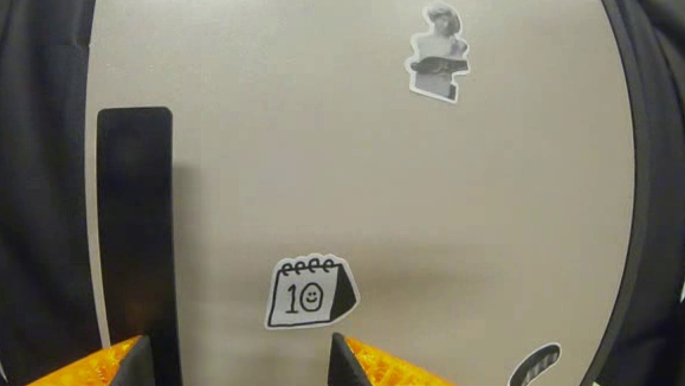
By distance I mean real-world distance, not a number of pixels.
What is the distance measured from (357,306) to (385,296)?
1.4 centimetres

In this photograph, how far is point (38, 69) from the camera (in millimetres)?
287

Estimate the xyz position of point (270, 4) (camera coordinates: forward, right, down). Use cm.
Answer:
(15.6, -2.9, -10.1)

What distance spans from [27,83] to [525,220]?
475 mm

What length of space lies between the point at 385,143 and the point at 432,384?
0.115 metres

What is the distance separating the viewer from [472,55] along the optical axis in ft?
0.597

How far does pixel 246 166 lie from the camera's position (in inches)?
6.22

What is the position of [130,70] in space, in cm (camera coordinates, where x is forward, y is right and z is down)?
(14.3, -9.3, -6.4)

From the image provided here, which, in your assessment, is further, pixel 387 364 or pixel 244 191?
pixel 244 191

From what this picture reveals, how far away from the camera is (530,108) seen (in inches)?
7.57

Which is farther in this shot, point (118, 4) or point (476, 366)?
point (476, 366)

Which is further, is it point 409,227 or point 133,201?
point 409,227

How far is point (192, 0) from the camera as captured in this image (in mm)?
147

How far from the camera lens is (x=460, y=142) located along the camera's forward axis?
7.17 inches

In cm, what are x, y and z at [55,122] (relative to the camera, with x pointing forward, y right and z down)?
(30.2, -29.3, -8.5)

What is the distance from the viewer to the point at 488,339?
7.80 inches

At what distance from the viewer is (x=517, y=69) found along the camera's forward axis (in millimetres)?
189

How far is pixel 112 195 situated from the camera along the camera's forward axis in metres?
0.120

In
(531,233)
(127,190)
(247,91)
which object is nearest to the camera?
(127,190)

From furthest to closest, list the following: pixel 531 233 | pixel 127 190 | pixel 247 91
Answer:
1. pixel 531 233
2. pixel 247 91
3. pixel 127 190

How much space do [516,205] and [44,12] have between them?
0.485 m

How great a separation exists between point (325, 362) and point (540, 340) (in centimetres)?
14.8

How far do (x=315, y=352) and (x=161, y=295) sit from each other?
3.34 inches
